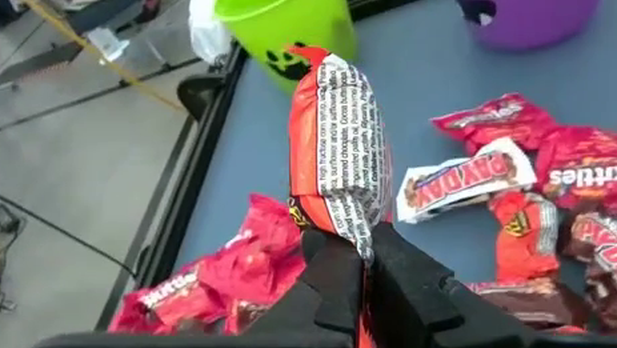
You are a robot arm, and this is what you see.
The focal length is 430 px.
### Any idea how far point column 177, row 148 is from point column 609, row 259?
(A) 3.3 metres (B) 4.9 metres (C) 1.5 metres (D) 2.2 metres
(D)

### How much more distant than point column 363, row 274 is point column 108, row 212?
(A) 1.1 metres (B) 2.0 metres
(B)

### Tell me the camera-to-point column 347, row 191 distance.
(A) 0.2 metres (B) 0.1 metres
(B)

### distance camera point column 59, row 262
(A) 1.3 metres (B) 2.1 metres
(B)

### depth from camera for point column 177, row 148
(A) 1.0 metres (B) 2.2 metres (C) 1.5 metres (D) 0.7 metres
(B)

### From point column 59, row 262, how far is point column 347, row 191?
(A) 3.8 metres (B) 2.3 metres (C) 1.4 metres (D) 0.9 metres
(B)

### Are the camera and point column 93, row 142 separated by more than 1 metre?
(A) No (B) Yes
(B)

